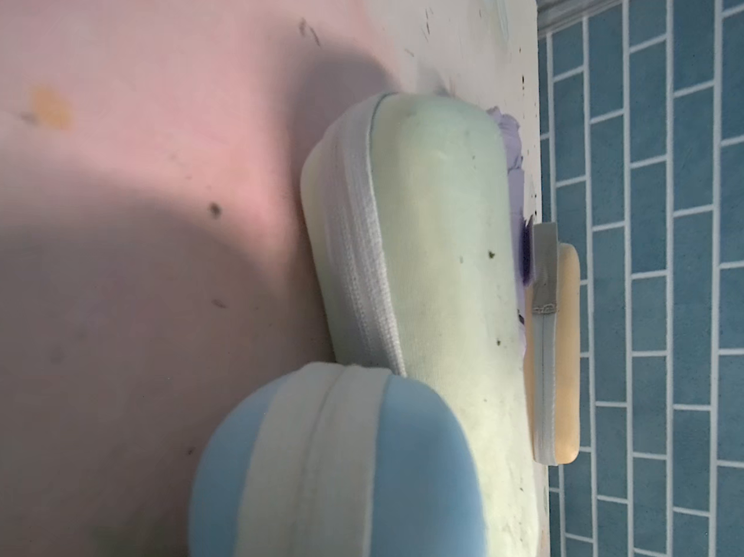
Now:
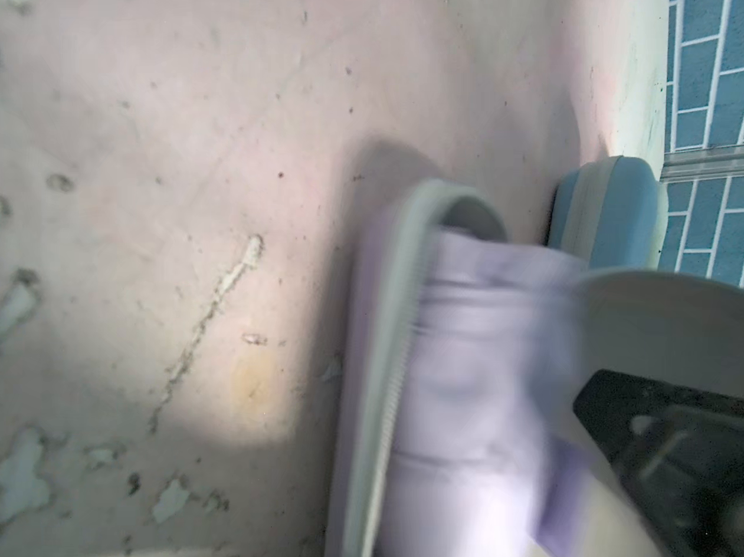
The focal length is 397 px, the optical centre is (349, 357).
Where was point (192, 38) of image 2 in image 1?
out of view
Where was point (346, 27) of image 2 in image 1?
out of view
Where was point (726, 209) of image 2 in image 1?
[636, 53]
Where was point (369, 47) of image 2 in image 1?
out of view
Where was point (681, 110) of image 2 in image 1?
out of view
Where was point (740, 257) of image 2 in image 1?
[666, 114]
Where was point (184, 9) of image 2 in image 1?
out of view
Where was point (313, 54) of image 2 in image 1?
out of view
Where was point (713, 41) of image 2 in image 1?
out of view
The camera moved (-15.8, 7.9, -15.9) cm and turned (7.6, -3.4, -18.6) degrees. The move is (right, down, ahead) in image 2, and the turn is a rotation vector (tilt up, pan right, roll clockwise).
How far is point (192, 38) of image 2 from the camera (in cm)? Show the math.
Same point in image 1: out of view, so can't triangulate
Depth ≈ 6.5 cm
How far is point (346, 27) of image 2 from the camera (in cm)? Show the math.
Same point in image 1: out of view, so can't triangulate
Depth ≈ 8.9 cm
